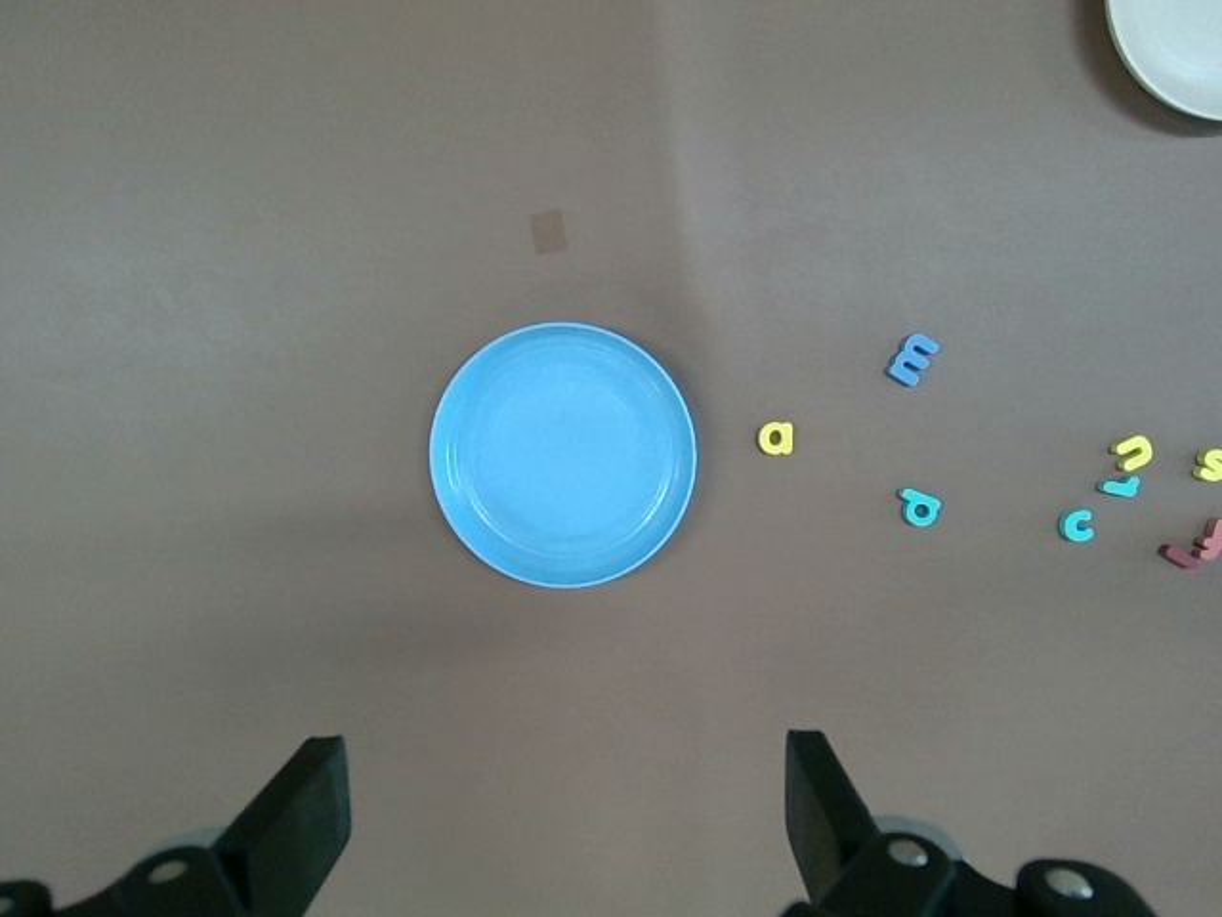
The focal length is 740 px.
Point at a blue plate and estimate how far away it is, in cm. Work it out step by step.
Position in the image: (562, 447)
Opposite edges: (430, 455), (695, 455)
Size in pixels = 695 − 430 = 265 px
Physical size ≈ 19.7 cm
Distance from the camera = focal length × physical size / size in pixels = 740 × 19.7 / 265 = 55.0 cm
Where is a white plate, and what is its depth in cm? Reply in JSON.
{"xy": [1169, 39], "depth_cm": 50.8}
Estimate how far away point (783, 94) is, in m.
0.529
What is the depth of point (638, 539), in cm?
56.7
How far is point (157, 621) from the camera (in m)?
0.597
